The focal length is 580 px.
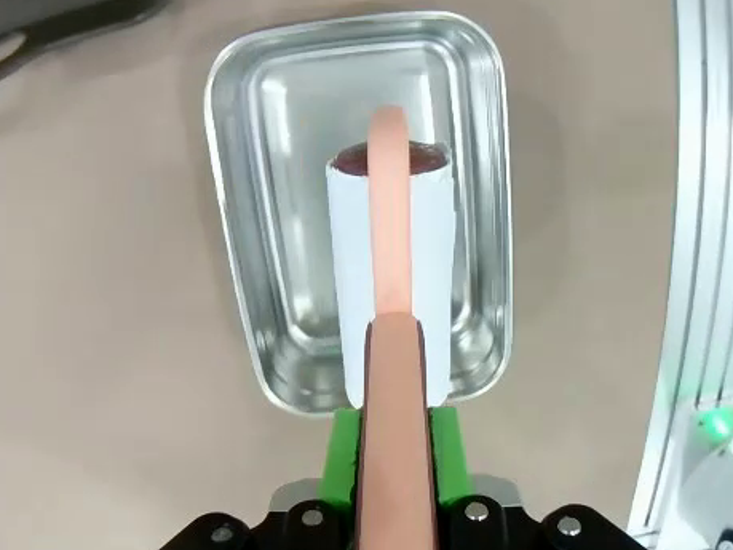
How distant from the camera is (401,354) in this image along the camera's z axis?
150mm

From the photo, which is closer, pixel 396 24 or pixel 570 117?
pixel 396 24

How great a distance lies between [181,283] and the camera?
0.317 m

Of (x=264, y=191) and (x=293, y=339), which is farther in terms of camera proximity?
(x=293, y=339)

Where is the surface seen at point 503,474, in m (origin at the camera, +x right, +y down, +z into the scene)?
(0.094, 0.136, 0.375)

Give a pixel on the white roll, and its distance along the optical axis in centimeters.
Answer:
[431, 264], 18.7 centimeters

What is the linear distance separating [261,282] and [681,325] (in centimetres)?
41.7

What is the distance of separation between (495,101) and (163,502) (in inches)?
13.38

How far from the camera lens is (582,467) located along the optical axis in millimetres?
376

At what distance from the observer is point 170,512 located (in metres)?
0.379

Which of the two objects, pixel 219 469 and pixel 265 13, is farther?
pixel 219 469

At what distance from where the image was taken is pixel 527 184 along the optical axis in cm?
30.3

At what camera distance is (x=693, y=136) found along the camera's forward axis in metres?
0.438

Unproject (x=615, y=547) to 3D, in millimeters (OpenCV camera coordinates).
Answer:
(44, 49, 89)

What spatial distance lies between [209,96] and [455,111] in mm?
122

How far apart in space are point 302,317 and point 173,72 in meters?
0.150

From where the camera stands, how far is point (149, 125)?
285 millimetres

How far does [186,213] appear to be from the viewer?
0.303 m
